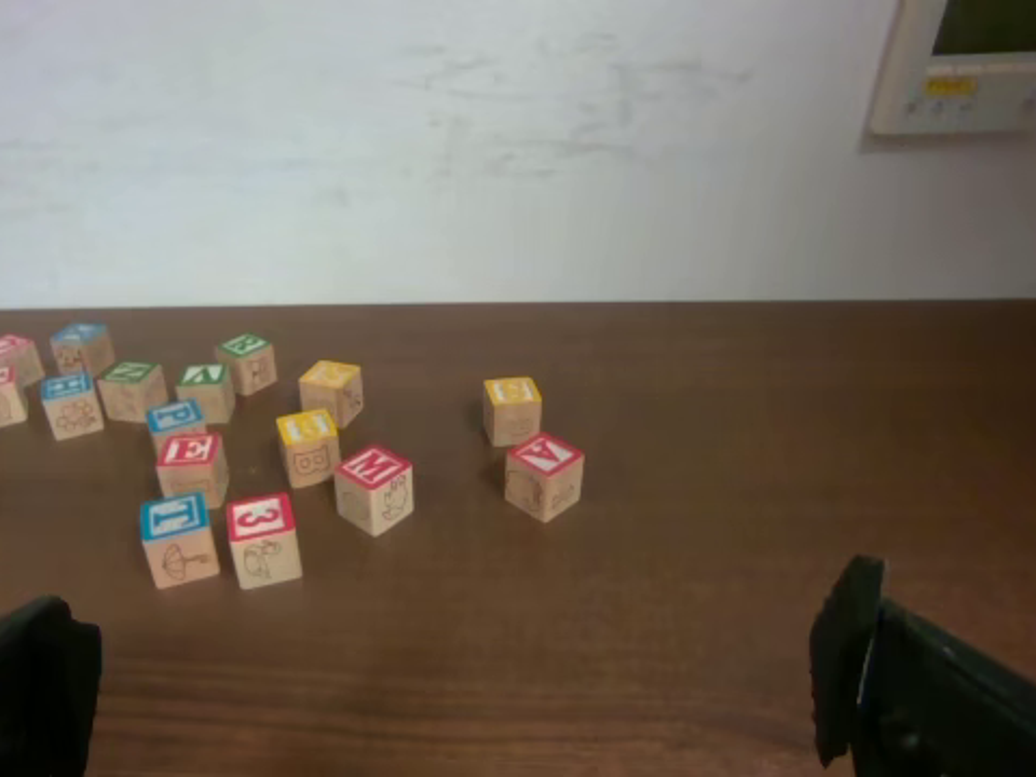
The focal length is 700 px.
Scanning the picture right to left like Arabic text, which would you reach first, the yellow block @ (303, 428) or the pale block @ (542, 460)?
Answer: The pale block.
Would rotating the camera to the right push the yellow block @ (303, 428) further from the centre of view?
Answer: Yes.
